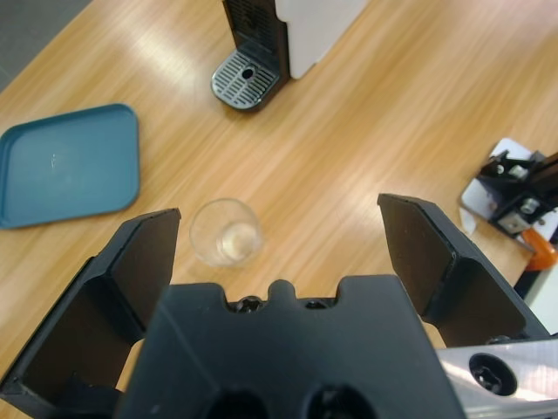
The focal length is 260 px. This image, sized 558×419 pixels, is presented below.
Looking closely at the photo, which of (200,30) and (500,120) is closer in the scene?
(500,120)

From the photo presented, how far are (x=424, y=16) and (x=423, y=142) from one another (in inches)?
8.33

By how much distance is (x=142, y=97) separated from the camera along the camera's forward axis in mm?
396

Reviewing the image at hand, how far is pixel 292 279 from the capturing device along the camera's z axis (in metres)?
0.33

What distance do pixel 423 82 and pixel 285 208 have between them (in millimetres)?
265

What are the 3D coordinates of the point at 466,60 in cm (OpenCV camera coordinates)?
(26.2, -23.7, 36.5)

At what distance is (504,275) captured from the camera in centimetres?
30.6

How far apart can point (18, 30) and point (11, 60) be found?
23.9 cm

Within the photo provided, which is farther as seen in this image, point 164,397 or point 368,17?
point 368,17

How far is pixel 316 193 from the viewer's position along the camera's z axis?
34.5 cm

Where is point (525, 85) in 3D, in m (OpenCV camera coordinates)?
(0.338, -0.197, 0.351)

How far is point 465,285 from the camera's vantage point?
7.6cm

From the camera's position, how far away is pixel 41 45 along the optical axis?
143.1 cm

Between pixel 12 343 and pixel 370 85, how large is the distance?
613 mm

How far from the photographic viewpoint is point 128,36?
0.42 m

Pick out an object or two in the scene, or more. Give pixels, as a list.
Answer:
- glass [225,230]

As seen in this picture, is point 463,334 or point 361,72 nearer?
point 463,334

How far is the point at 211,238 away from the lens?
0.34 m
